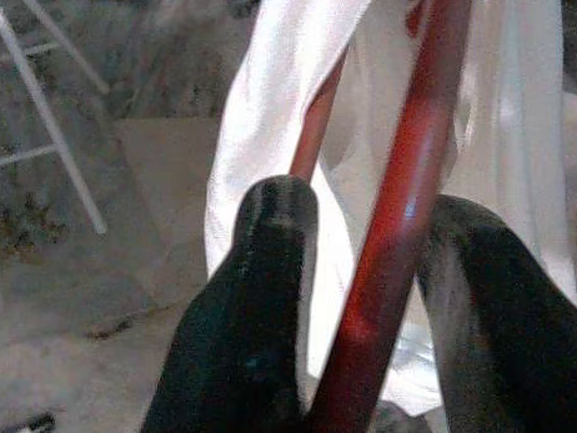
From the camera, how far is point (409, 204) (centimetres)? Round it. about 7 centimeters
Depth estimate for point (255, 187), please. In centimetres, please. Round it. about 9 centimeters
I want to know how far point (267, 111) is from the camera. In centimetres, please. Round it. about 16 centimeters
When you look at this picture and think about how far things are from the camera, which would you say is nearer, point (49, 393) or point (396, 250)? point (396, 250)
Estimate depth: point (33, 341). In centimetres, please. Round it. about 90 centimeters
